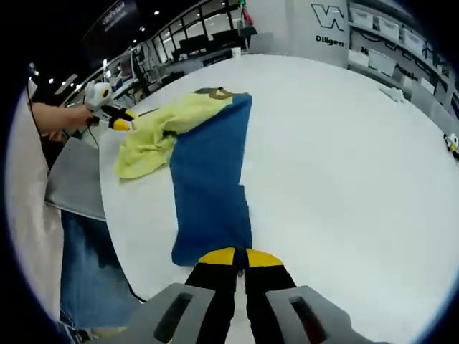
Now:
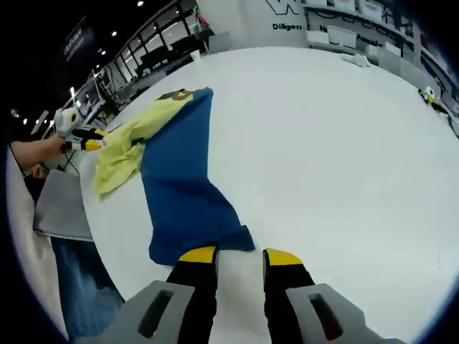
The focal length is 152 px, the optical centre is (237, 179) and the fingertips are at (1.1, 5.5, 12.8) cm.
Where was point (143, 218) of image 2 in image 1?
[167, 216]
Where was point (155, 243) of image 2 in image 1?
[177, 244]
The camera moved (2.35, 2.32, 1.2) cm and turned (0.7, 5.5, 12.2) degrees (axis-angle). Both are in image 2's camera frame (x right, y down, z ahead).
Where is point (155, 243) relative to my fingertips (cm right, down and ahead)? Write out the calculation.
Match in image 1: (177, 244)
Lens distortion: too large to triangulate
Depth ≈ 14.6 cm
Right of the camera ≈ -9.5 cm
Down from the camera ≈ 7.4 cm
From the fingertips = (right, down, depth) − fingertips = (-9.5, 7.4, 14.6) − (1.1, 5.5, 12.8) = (-10.6, 1.9, 1.8) cm
If I closed now, would that point be between the fingertips? no
